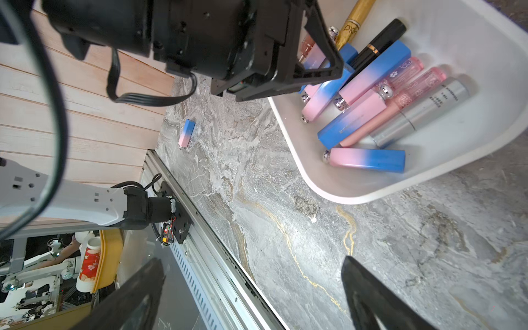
| estimated width of the lipstick at 450,94 | 2.2 cm |
| lens-to-lipstick at 450,94 distance | 16.4 cm |
| depth of the gold tube | 22.7 cm |
